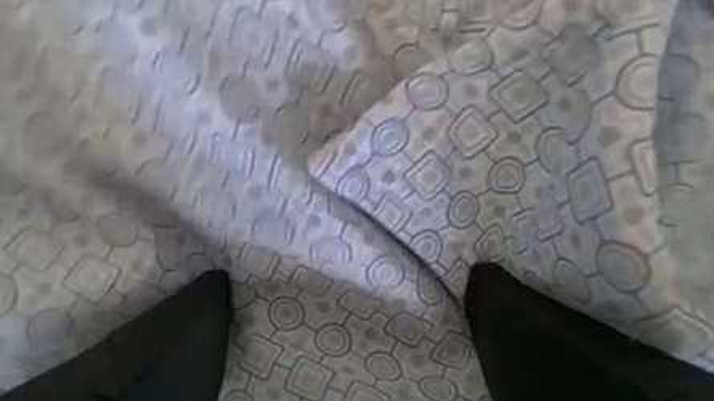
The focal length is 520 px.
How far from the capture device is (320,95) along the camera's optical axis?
102 mm

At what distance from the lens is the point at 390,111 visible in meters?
0.097

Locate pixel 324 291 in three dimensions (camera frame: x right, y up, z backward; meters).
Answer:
(-0.007, -0.018, -0.105)

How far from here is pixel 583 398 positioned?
74mm

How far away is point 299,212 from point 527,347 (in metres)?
0.047

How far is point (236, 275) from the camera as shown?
0.105 metres

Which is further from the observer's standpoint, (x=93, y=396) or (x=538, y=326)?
(x=538, y=326)

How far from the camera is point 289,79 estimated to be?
10.0cm

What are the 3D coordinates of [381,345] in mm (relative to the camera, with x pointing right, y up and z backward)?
(5, -29, -106)

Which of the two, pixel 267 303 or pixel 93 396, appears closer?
pixel 93 396

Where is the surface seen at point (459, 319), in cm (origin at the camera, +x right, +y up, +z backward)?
(2.0, -2.4, -10.6)

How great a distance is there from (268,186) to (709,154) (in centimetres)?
8.3

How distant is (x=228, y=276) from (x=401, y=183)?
39mm

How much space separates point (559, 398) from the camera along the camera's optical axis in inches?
3.13

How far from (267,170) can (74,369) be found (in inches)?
2.04

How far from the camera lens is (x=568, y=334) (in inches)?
3.11

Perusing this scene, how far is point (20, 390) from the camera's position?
5.6 cm

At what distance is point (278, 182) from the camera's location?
0.334 ft
